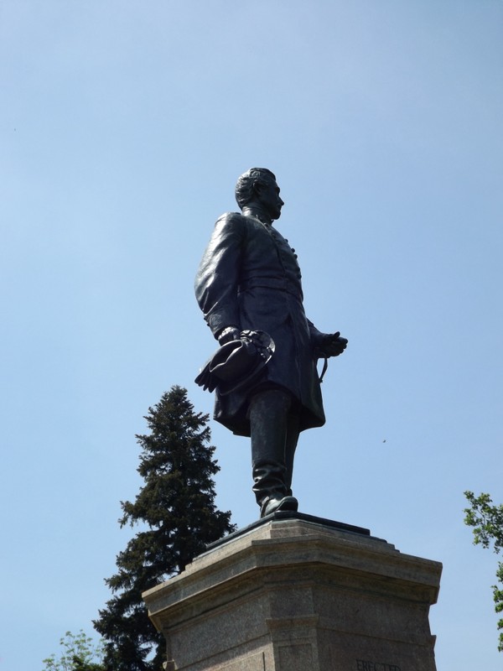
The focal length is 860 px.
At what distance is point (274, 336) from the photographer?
620 cm

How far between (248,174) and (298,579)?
12.0ft

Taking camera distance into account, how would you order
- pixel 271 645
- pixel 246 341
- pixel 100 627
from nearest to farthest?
pixel 271 645 < pixel 246 341 < pixel 100 627

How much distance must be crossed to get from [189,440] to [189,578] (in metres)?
20.7

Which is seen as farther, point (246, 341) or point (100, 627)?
point (100, 627)

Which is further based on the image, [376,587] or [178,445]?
[178,445]

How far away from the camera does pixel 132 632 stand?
880 inches

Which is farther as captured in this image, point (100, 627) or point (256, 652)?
point (100, 627)

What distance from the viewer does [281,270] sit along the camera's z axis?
21.9 ft

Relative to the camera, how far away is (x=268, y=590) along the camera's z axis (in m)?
4.90

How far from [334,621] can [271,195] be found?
12.1ft

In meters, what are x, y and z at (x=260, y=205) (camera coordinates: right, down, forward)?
(0.07, -1.08, 7.20)

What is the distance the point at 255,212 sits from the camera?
23.4 ft

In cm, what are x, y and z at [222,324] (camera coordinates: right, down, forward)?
(-20, -8, 605)

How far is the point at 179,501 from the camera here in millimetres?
24031

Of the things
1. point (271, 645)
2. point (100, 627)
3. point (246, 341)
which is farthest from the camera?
point (100, 627)

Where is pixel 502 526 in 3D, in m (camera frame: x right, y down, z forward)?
(6.44, 4.89, 22.08)

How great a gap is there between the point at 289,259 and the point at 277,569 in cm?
275

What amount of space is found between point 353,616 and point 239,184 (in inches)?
148

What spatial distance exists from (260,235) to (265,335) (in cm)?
102

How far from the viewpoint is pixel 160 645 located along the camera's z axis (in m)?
21.5

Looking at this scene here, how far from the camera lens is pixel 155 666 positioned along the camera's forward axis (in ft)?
70.2

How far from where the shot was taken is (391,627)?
5.25 meters
